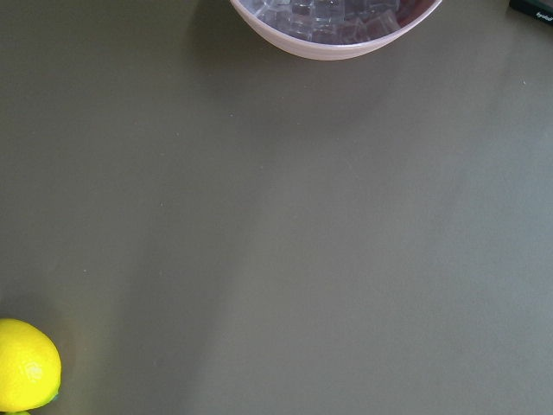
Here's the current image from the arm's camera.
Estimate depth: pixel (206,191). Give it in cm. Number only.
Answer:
37.9
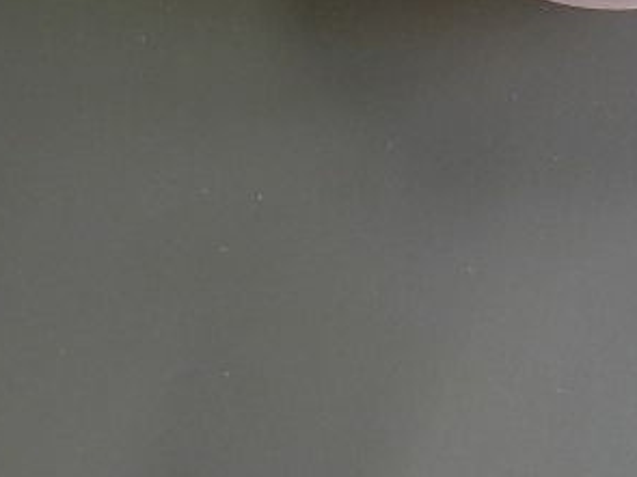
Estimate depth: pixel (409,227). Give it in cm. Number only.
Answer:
38.4
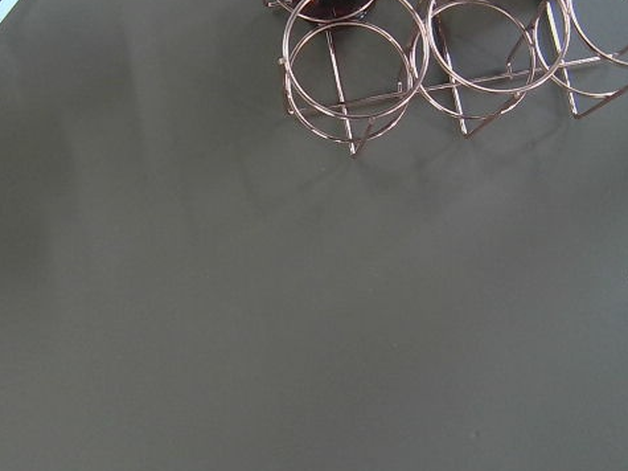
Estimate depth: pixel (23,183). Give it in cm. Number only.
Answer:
46.4
